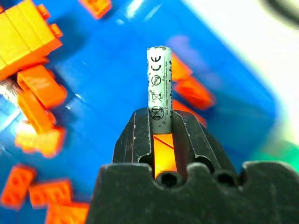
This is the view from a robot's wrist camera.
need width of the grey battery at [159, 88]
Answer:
1.4 centimetres
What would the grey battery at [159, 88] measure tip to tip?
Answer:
5.0 centimetres
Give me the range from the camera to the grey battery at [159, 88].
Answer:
10.5 centimetres
